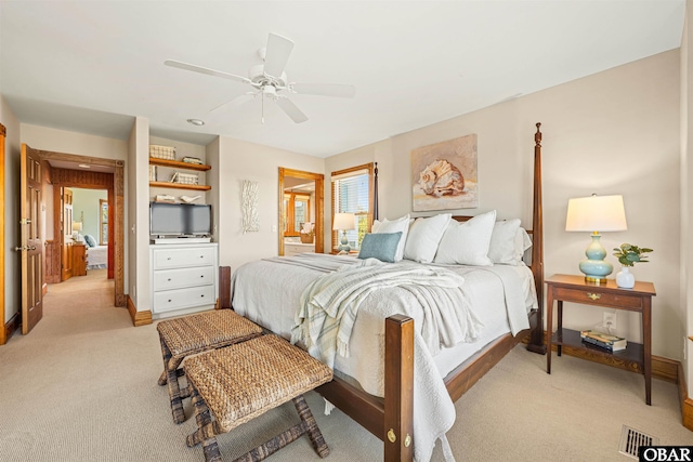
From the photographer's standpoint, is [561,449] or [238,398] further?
[561,449]

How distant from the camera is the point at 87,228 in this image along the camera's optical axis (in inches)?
383

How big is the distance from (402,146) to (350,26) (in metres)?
2.36

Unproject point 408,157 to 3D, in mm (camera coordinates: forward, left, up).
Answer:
(4105, -878, 1038)

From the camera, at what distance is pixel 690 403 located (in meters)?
1.69

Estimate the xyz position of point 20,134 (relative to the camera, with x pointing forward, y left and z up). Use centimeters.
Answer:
(377, 423, 125)

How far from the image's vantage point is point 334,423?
176 cm

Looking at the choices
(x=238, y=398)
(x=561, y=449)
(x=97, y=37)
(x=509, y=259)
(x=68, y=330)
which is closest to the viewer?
(x=238, y=398)

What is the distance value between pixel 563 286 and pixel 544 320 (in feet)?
2.37

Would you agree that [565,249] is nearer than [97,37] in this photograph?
No

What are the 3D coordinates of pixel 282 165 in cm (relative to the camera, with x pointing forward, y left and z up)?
(499, 110, 113)

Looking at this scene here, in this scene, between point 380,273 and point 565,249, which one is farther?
point 565,249

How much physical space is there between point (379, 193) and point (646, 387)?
3.39 m

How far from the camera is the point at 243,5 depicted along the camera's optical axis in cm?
180

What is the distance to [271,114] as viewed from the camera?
136 inches

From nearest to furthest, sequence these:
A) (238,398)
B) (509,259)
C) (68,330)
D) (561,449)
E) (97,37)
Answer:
(238,398), (561,449), (97,37), (509,259), (68,330)

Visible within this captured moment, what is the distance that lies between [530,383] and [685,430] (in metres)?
0.77

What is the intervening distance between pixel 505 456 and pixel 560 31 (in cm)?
269

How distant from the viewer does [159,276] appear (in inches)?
148

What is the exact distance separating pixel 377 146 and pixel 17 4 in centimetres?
375

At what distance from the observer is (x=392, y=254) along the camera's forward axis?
2.88 meters

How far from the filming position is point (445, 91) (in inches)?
114

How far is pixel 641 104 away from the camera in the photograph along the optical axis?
2.36 m
